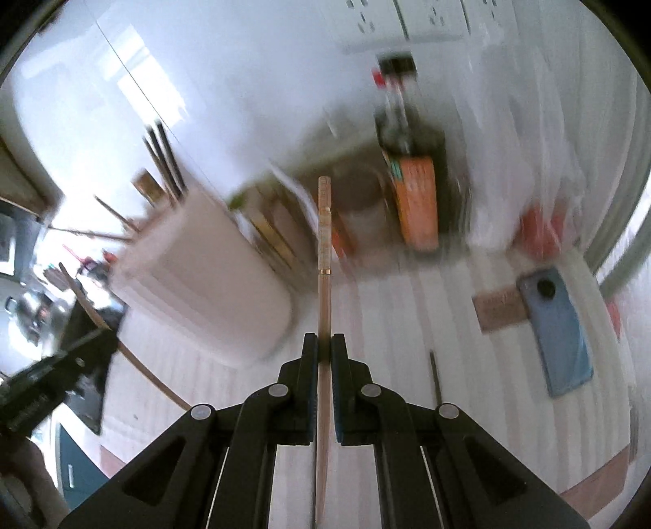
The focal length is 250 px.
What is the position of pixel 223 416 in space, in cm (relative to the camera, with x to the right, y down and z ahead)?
(-3.3, 4.5, 6.8)

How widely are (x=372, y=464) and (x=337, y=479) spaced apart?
0.04 m

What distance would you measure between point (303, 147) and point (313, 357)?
0.29 m

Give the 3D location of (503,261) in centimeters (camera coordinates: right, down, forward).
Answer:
(22.3, -2.0, 25.7)

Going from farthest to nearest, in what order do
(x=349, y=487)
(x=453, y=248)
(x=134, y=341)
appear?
1. (x=134, y=341)
2. (x=453, y=248)
3. (x=349, y=487)

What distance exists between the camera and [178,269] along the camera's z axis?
0.631ft

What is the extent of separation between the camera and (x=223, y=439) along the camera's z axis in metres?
0.06

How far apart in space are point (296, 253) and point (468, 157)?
24.4cm

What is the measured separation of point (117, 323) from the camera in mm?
514

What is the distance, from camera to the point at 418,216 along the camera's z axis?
0.823ft

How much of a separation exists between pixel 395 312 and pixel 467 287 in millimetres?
92

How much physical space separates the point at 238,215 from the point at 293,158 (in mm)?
109

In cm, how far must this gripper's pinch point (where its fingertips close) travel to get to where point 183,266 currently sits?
14.9

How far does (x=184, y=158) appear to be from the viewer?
0.32 m

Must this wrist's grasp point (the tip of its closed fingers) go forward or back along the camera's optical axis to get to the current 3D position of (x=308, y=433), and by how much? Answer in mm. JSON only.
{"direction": "back", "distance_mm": 65}

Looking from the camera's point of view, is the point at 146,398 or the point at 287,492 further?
the point at 146,398

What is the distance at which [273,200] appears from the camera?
0.32 metres

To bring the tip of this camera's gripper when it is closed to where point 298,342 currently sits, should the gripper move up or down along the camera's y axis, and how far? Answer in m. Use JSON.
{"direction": "down", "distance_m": 0.044}

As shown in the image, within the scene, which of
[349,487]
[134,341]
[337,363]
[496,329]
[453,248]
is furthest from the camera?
[134,341]

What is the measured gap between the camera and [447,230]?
0.911 feet

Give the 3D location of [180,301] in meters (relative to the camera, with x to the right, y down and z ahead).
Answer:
(-0.136, 0.022, 0.208)

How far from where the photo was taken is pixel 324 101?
0.27 meters

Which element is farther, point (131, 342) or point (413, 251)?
point (131, 342)

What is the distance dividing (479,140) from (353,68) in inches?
7.01

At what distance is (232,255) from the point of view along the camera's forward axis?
240mm

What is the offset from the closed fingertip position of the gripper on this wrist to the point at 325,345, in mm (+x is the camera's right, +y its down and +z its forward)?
(-1, -5, -15)

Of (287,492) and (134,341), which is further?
(134,341)
